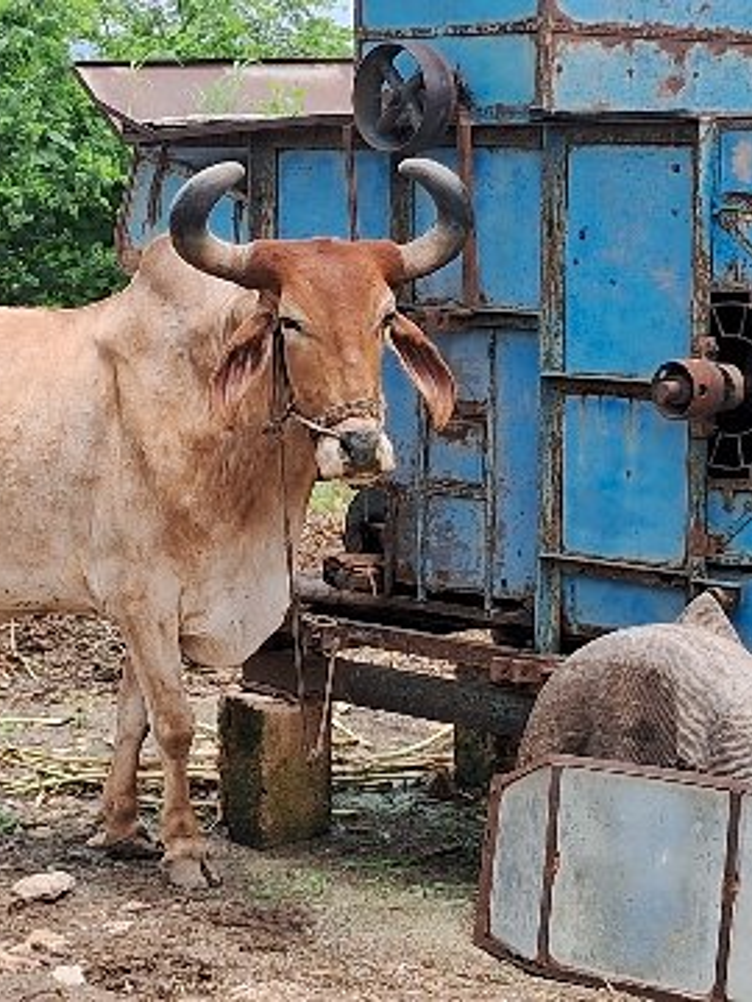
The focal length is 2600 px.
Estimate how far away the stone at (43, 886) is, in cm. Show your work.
Edges: (11, 893), (77, 882)
Physical span ≈ 20.1 cm
Span in pixels = √((77 - 11)² + (893 - 882)²) = 67 px
Depth = focal length · physical span / span in pixels = 2600 · 20.1 / 67 = 780.0 cm
